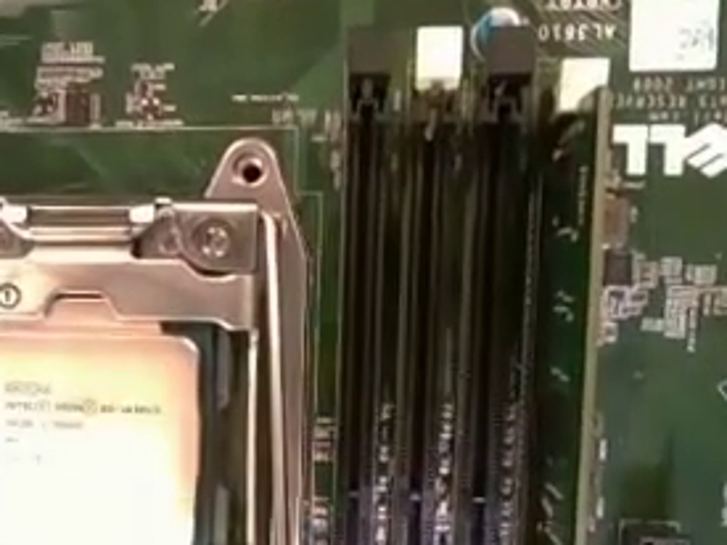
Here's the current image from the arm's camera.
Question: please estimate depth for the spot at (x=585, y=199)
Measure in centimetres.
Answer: 15.2 centimetres

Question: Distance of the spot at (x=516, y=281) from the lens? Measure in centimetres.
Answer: 17.4 centimetres

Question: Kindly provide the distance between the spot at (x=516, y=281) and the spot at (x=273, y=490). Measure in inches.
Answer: 2.1 inches

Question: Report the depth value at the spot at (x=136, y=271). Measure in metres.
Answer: 0.170 metres

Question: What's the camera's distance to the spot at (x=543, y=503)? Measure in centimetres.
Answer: 17.3 centimetres

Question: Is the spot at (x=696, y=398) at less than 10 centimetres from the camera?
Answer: no

